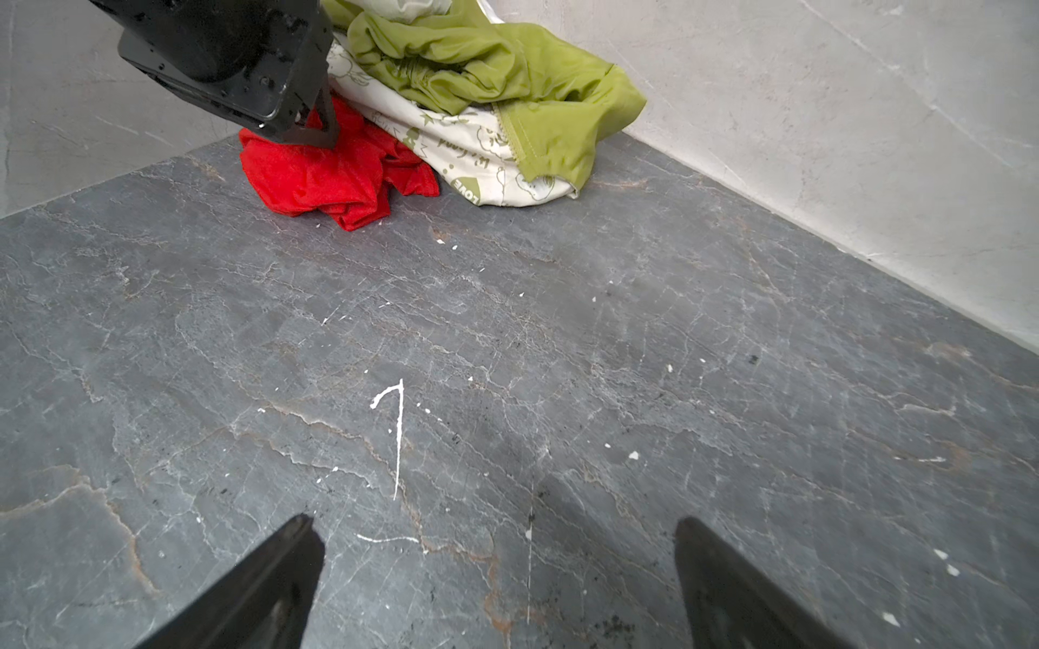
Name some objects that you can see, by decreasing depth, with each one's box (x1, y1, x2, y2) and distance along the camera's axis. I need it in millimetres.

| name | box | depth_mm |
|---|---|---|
| green and white cloth | [323, 0, 646, 189] | 310 |
| red cloth | [239, 96, 439, 230] | 289 |
| green and white cloth | [327, 34, 577, 207] | 288 |

